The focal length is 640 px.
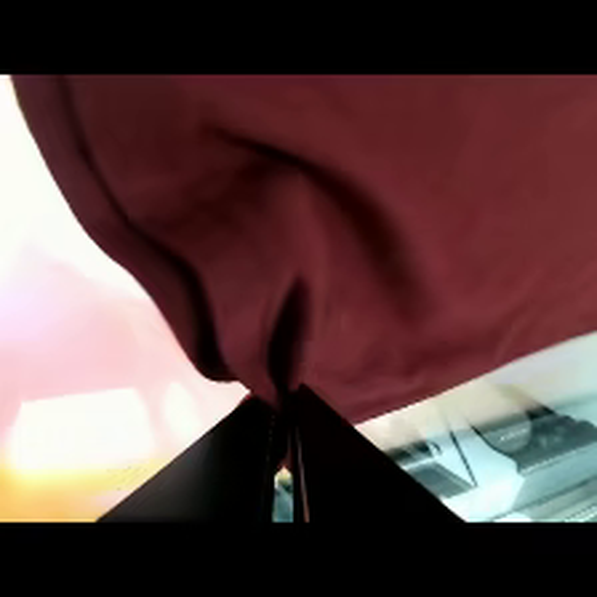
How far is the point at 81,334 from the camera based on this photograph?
182mm

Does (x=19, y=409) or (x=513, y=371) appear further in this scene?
(x=513, y=371)

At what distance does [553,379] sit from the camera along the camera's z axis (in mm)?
368

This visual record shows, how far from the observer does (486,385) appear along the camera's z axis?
0.33 metres

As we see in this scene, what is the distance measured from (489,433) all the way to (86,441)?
0.24 m

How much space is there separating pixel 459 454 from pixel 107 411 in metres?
0.22

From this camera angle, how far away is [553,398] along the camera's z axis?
379 mm

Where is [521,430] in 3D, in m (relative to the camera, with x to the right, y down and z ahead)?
(0.142, 0.071, 0.374)

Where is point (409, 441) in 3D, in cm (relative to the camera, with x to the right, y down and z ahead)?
(6.5, 6.6, 32.0)

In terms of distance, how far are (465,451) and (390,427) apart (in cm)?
6.8

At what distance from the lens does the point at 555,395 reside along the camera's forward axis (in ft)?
1.24

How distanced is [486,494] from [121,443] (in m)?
0.25

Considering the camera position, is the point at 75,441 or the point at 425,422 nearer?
the point at 75,441

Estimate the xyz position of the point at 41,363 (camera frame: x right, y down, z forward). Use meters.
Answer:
(-0.067, 0.015, 0.180)

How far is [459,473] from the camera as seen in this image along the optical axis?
0.35 meters

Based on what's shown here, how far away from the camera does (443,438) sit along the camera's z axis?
33.5 centimetres

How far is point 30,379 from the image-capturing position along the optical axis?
0.18 meters

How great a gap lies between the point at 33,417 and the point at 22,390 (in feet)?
0.04

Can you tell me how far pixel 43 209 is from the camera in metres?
0.16

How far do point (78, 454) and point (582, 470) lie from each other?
13.86 inches

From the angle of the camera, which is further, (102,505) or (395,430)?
(395,430)
